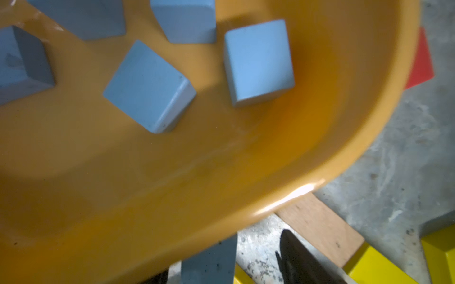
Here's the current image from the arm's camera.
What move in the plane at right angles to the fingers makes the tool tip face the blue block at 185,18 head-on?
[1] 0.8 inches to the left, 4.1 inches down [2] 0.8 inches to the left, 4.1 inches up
[2] 0.8 inches to the left, 4.1 inches up
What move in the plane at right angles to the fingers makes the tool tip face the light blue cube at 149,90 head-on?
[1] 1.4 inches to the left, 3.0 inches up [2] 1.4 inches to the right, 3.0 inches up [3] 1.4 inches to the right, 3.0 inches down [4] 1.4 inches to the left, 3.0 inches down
[1] 1.4 inches to the left, 3.0 inches up
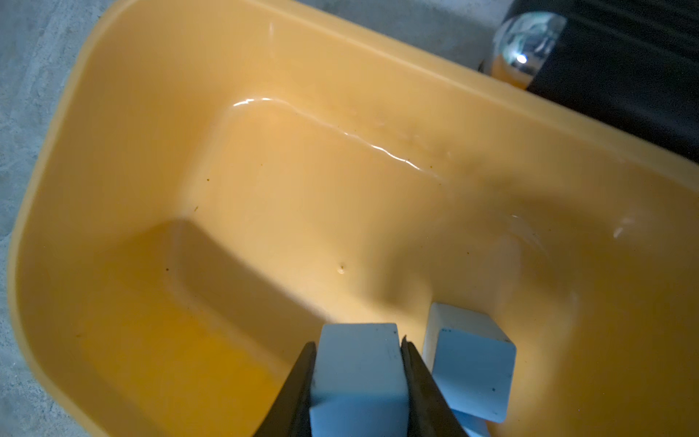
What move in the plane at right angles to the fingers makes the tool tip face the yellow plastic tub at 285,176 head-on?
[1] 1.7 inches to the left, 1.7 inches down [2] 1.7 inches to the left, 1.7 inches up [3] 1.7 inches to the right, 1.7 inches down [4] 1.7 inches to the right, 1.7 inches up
[2] 1.7 inches to the left, 1.7 inches up
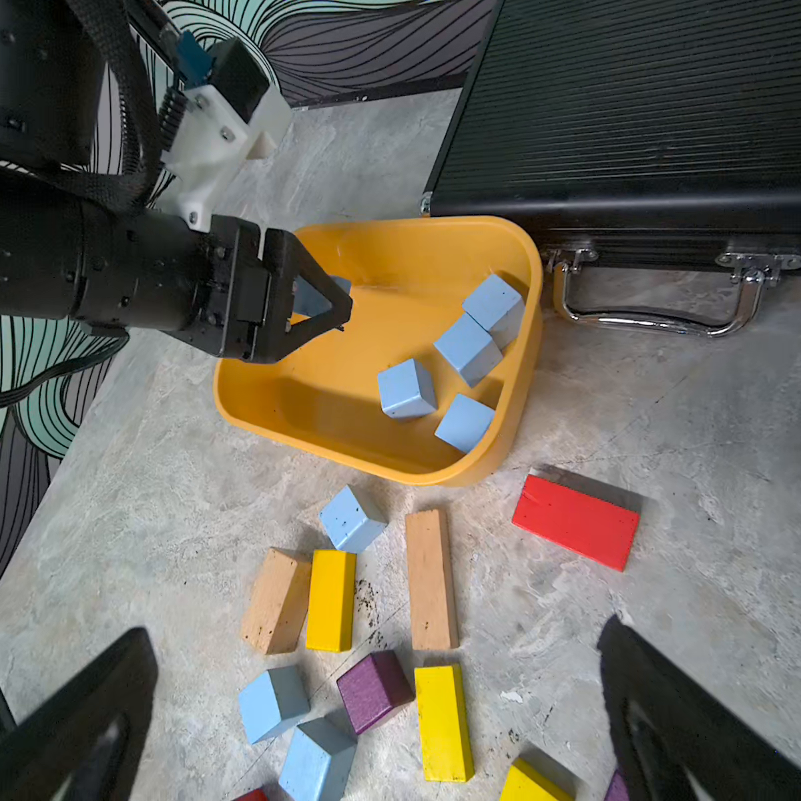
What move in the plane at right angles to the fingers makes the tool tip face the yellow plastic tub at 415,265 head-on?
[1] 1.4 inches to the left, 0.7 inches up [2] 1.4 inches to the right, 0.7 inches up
[2] 1.4 inches to the right, 0.7 inches up
